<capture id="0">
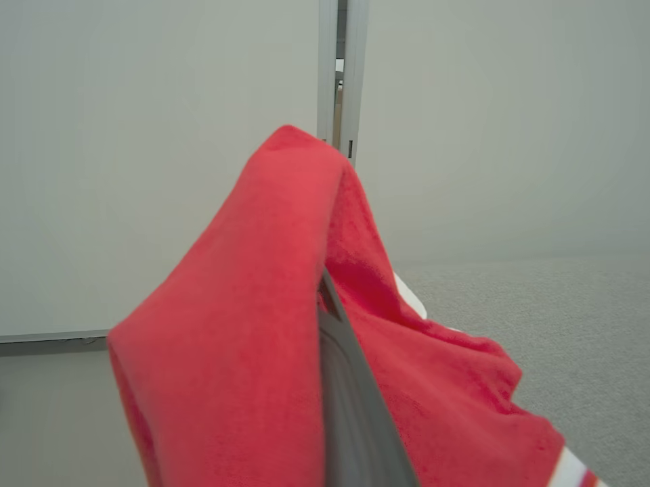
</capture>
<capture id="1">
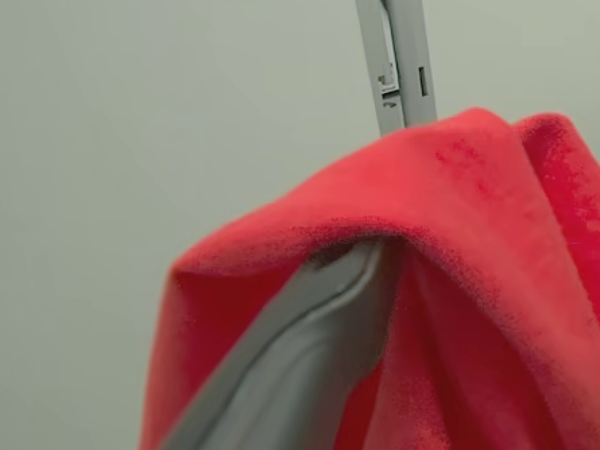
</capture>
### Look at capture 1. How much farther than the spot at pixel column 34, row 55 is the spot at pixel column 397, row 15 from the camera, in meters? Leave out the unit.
0.144

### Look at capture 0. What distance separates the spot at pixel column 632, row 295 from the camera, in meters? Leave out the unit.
0.431

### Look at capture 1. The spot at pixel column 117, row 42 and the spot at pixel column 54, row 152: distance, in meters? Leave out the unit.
0.102

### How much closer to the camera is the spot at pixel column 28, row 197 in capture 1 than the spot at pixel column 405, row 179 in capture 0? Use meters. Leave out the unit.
0.123

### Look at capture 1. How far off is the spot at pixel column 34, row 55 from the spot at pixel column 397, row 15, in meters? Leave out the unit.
0.348

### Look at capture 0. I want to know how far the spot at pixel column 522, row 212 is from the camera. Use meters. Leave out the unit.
0.828

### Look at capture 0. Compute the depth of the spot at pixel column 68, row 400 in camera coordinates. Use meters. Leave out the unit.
0.637

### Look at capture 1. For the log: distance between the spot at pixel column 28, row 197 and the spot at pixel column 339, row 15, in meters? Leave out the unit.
0.320

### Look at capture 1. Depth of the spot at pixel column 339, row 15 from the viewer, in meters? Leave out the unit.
0.695

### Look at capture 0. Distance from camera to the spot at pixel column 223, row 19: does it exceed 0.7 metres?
no

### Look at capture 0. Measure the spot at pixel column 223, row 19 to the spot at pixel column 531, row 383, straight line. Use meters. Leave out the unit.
0.659

